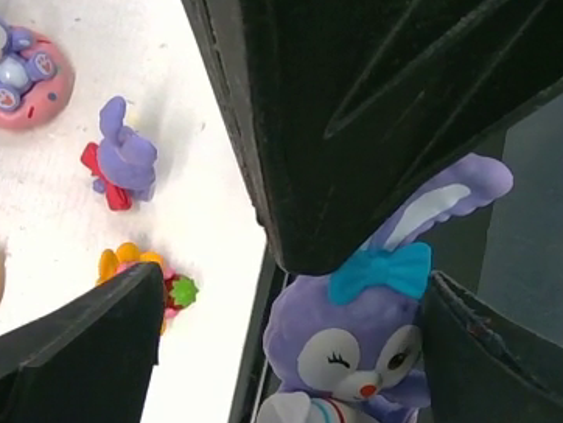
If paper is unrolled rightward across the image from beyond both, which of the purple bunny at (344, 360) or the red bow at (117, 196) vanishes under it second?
the purple bunny
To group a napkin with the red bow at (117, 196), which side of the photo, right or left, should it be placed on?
left
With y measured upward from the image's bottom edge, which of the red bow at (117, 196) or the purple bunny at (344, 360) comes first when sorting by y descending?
the red bow
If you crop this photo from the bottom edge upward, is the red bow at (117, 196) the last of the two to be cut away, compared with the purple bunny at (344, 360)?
yes
